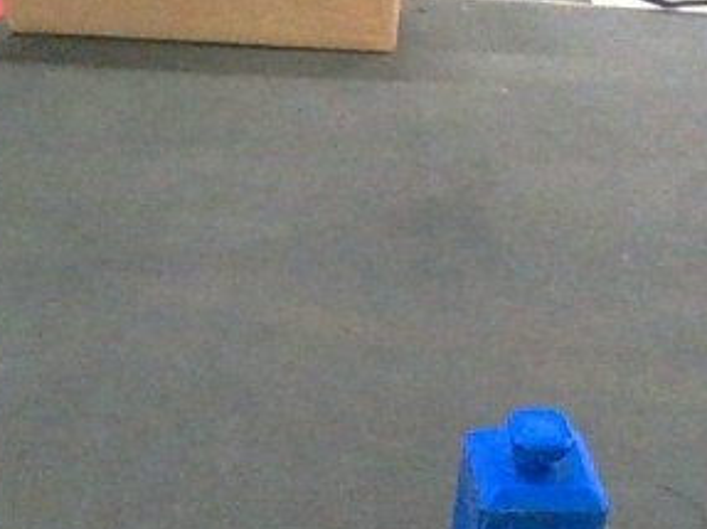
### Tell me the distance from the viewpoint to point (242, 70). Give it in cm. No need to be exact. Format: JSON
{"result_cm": 111}

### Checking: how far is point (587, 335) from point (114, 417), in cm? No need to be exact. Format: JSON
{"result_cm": 28}

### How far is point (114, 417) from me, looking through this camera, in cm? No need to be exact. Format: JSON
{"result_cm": 50}

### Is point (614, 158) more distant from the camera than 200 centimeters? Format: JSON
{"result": false}

